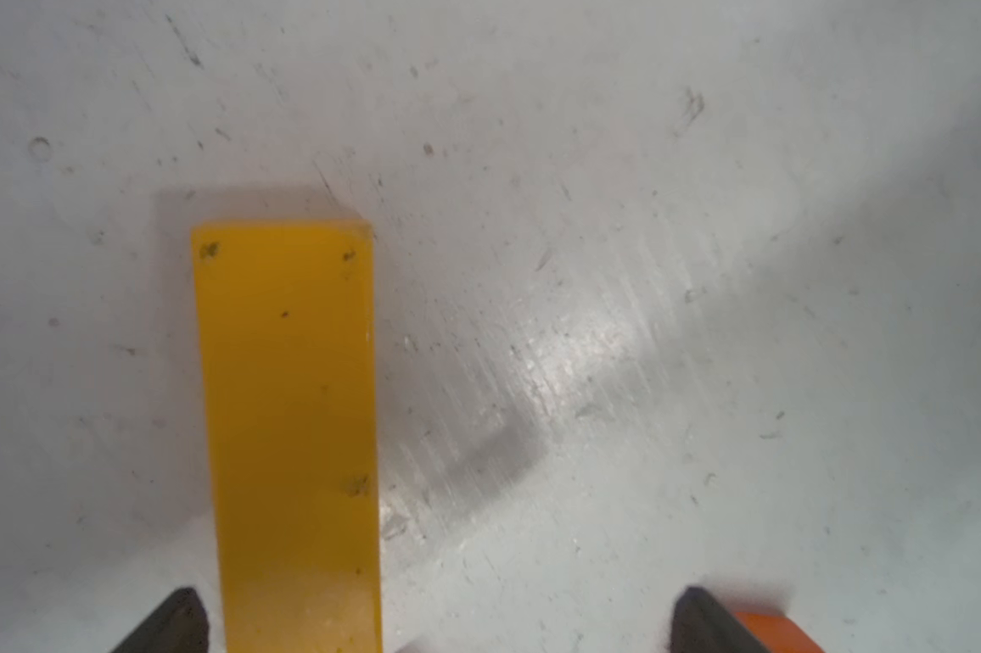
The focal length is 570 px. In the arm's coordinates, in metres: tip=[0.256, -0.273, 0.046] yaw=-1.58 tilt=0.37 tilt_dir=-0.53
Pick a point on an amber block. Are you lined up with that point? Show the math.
Amber block: pixel (288, 470)
Spot straight below the gripper: (386, 510)
Error right in the image ~ -0.019 m
Error up in the image ~ 0.017 m
Image right, in the arm's axes = (cos(yaw), sin(yaw)) = (cos(-1.58), sin(-1.58)) = (-0.009, -1.000)
Image up, in the arm's axes = (-sin(yaw), cos(yaw)) = (1.000, -0.009)
Move = error right * image right + error up * image up = -0.019 * (-0.009, -1.000) + 0.017 * (1.000, -0.009) = (0.017, 0.019) m
New position = tip + move = (0.256, -0.273) + (0.017, 0.019) = (0.273, -0.254) m
Length of the move = sqrt(0.017**2 + 0.019**2) = 0.025 m
Lined up (within 0.02 m)? 0.025 >= 0.02, so no
